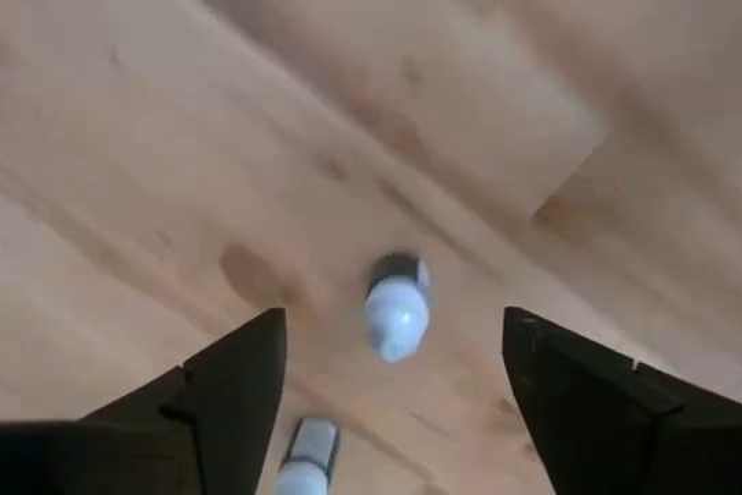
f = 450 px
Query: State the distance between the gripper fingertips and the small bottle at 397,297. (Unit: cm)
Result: about 1.1 cm
